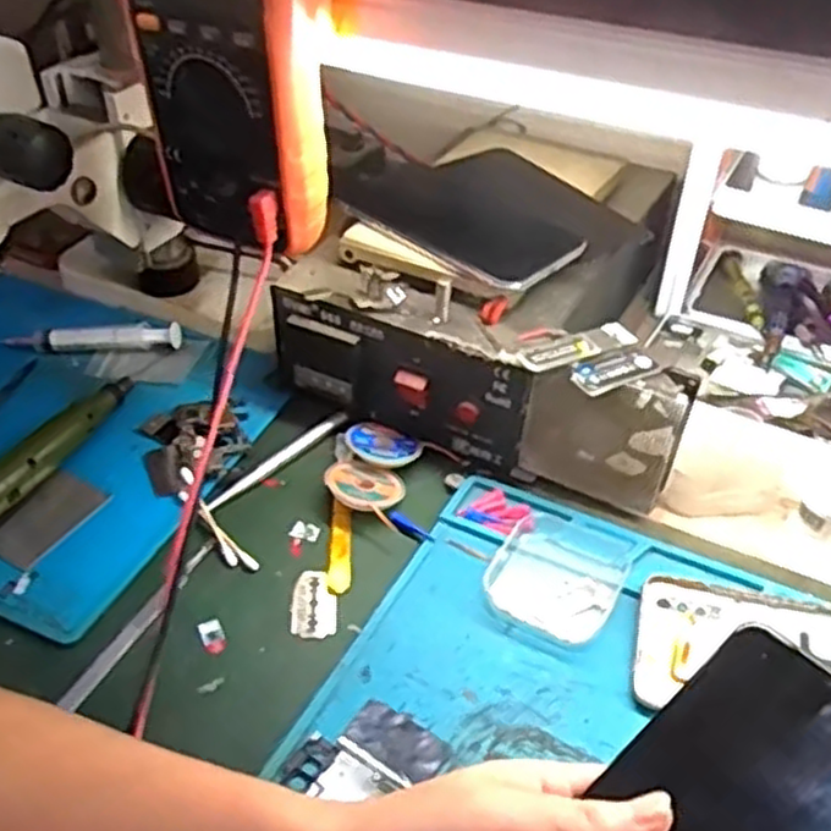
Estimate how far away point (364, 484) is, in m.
0.51
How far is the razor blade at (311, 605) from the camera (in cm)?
46.5
